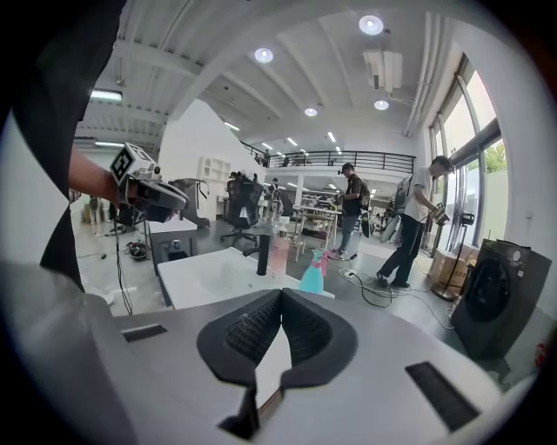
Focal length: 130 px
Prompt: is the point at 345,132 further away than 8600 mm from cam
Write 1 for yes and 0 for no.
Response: 0

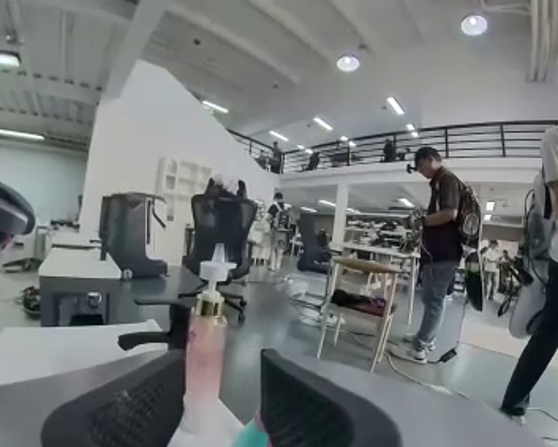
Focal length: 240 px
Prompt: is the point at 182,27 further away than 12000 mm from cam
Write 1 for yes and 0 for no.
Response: 0

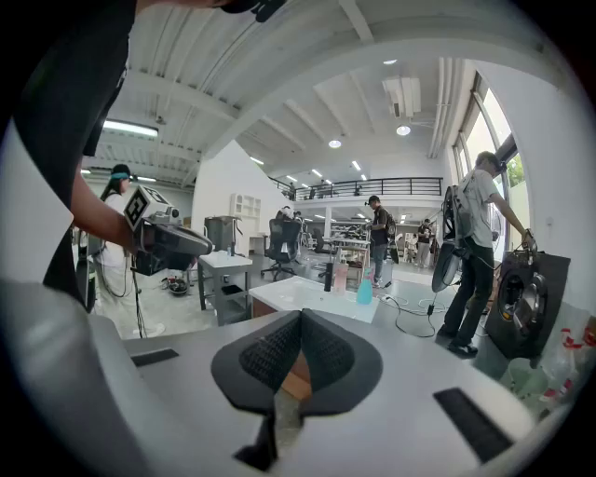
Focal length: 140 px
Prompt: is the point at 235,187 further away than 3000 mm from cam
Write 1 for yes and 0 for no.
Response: 1

